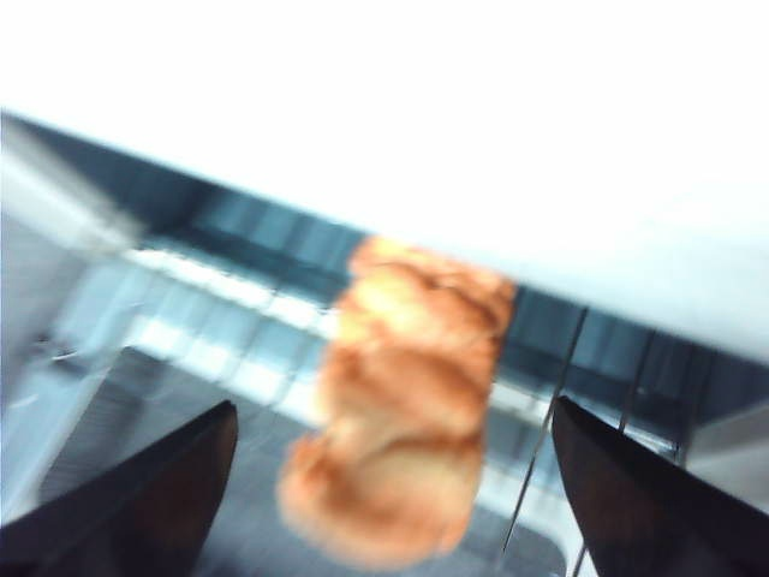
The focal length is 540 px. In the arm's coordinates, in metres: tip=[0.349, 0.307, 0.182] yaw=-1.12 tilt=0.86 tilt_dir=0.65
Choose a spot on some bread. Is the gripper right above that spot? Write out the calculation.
Bread: pixel (409, 398)
Where the gripper would land: (416, 438)
Offset right in the image ≈ -0.003 m
Offset up in the image ≈ 0.010 m
Image right, in the arm's axes = (cos(yaw), sin(yaw)) = (cos(-1.12), sin(-1.12)) = (0.436, -0.900)
Image up, in the arm's axes = (-sin(yaw), cos(yaw)) = (0.900, 0.436)
Move = offset right · image right + offset up · image up = -0.003 · (0.436, -0.900) + 0.010 · (0.900, 0.436) = (0.008, 0.007) m
Goal = tip + move = (0.349, 0.307) + (0.008, 0.007) = (0.357, 0.314) m
Distance to move = √(0.008² + 0.007²) = 0.011 m
Lined up (within 0.02 m)? 0.011 < 0.02, so yes
